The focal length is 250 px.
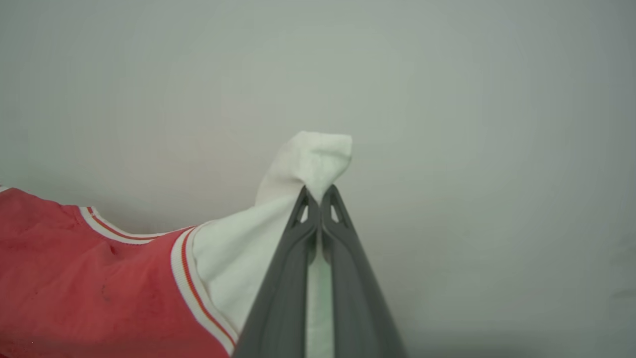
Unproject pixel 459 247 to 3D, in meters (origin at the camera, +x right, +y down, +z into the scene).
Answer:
(0.176, 0.085, 0.304)

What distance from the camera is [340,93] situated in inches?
8.95

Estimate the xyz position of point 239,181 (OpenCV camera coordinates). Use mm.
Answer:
(-89, 2, 277)

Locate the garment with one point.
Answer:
(86, 284)

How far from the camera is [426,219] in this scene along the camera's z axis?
11.31 inches

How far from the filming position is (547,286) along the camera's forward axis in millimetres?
329

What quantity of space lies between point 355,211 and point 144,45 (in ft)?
0.877

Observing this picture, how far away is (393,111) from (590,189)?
242mm

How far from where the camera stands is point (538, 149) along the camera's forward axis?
0.240 meters

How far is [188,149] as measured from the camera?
0.262m

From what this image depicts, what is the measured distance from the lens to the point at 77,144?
0.876 feet

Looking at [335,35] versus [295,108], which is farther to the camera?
[295,108]

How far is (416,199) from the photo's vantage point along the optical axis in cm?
27.6

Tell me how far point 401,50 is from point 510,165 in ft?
0.541

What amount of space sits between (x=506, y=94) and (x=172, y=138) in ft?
1.083

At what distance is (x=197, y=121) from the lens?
0.811 ft

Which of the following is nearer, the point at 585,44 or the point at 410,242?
the point at 585,44

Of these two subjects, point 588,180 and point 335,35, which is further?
point 588,180
